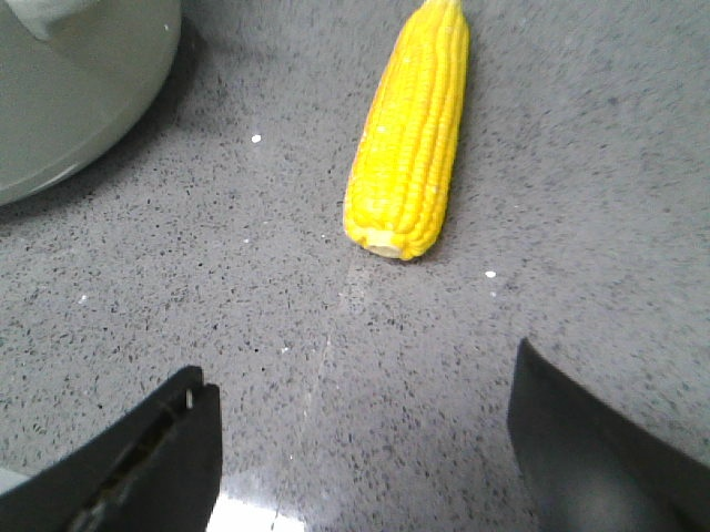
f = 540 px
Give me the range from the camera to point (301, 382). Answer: It's about 0.275 metres away.
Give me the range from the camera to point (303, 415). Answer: It's about 0.268 metres away.
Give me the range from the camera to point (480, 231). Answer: It's about 0.300 metres away.
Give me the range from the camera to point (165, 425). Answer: It's about 0.090 metres away.
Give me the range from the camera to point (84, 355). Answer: It's about 0.292 metres away.
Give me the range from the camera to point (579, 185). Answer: It's about 0.305 metres away.
